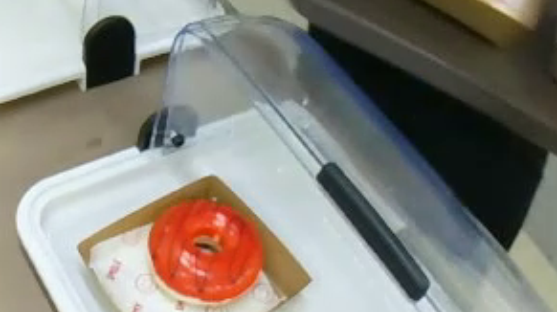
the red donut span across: 90 millimeters.
